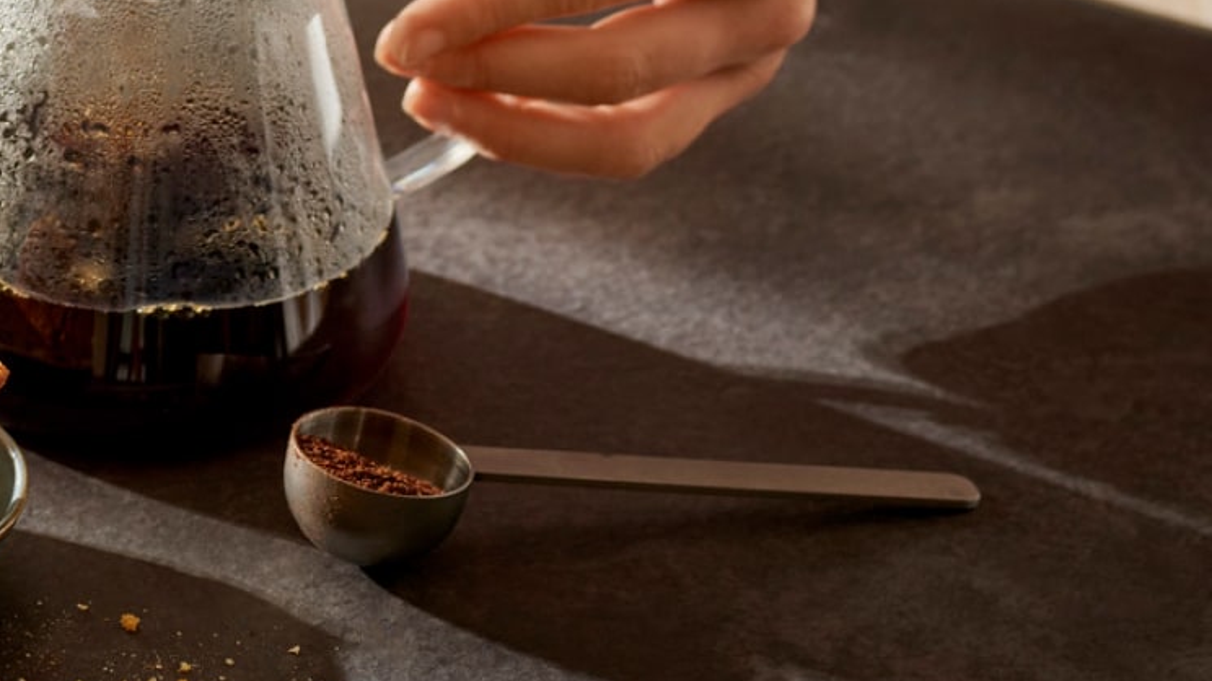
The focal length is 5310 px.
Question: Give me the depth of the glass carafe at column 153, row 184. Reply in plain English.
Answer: The z-distance from the camera to the glass carafe at column 153, row 184 is 50.7 in.

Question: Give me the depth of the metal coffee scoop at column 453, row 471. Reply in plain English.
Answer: The z-distance from the camera to the metal coffee scoop at column 453, row 471 is 50.6 in.

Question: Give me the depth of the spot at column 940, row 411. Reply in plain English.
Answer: The z-distance from the camera to the spot at column 940, row 411 is 53.0 in.

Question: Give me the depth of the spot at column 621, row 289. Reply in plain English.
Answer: The z-distance from the camera to the spot at column 621, row 289 is 54.8 in.

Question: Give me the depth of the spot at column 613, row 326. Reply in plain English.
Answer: The z-distance from the camera to the spot at column 613, row 326 is 54.1 in.

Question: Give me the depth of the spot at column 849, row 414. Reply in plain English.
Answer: The z-distance from the camera to the spot at column 849, row 414 is 52.9 in.

